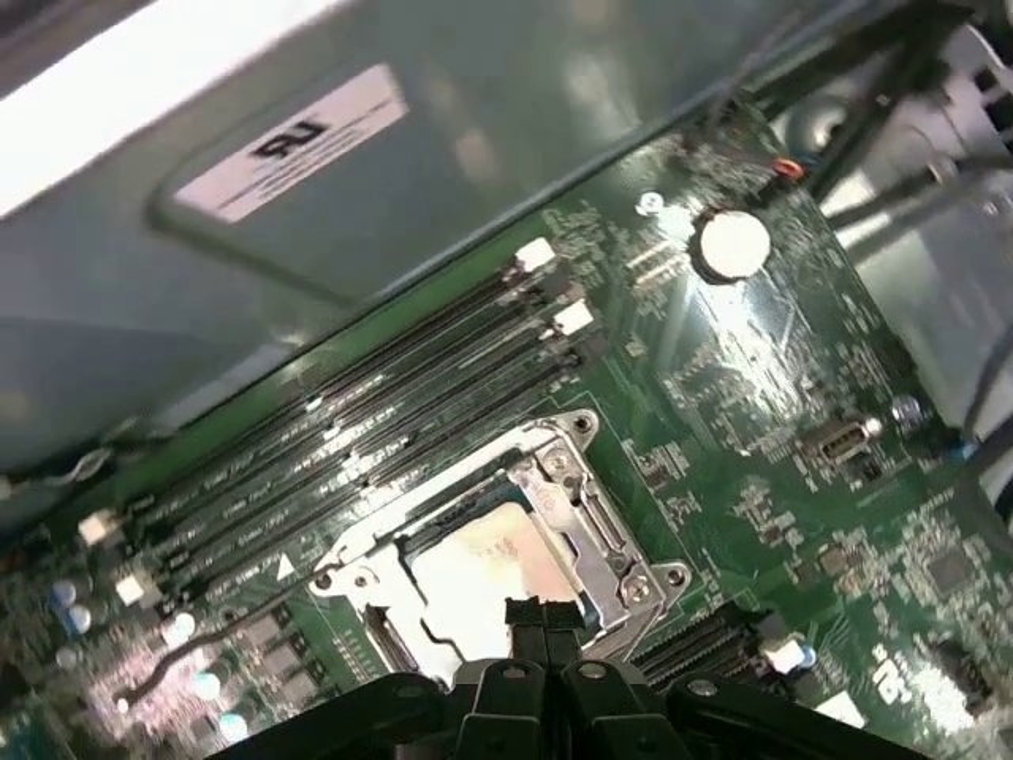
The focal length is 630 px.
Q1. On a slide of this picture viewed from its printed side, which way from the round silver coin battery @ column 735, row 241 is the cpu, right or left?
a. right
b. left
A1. b

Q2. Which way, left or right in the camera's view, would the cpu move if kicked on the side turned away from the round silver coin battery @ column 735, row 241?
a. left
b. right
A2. b

